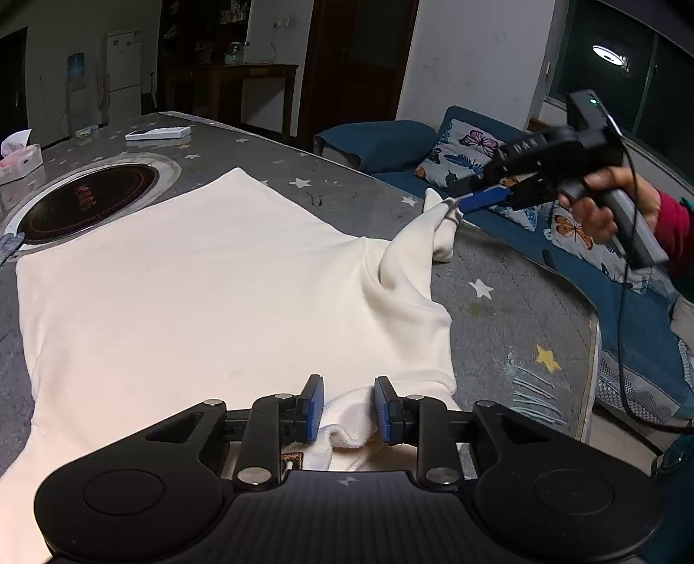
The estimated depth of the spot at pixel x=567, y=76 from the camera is 1330 millimeters.
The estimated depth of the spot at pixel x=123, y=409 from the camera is 137 millimeters.
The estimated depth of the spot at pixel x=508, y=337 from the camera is 227 millimeters.
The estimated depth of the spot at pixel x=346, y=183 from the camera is 397 millimeters.
